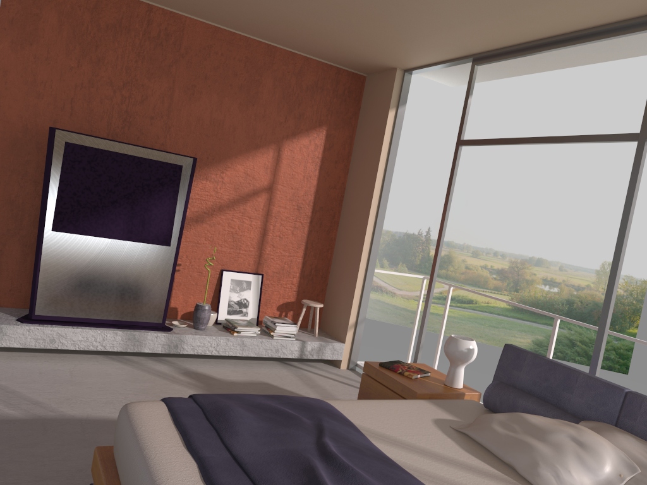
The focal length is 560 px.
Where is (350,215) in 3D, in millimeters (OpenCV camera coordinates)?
(292, -299, 6103)

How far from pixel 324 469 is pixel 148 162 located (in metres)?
3.48

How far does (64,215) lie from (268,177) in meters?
2.04

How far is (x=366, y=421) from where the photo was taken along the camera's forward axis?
2854mm

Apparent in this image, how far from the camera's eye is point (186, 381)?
4.63 m

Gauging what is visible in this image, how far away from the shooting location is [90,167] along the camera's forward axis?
15.2ft

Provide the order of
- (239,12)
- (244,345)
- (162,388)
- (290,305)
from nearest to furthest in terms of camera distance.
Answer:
(162,388)
(239,12)
(244,345)
(290,305)

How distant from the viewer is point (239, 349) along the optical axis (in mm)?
5292

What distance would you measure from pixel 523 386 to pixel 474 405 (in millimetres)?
319

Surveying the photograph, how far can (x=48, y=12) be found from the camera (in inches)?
185

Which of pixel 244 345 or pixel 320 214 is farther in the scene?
pixel 320 214

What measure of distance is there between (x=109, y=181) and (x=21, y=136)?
84cm

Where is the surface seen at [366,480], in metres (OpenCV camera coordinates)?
(0.16, 0.89, 2.08)

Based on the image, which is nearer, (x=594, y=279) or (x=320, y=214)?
(x=320, y=214)

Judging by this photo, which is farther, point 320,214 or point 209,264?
point 320,214

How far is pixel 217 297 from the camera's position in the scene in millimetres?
5725

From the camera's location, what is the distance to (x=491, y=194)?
21833 mm

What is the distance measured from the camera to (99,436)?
3390 millimetres

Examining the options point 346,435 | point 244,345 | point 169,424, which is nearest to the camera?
point 169,424

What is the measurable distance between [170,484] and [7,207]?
12.2 ft

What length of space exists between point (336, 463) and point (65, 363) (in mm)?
3172

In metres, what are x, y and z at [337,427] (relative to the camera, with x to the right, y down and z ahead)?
(0.06, 0.86, 2.62)

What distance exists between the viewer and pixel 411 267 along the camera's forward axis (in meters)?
22.5
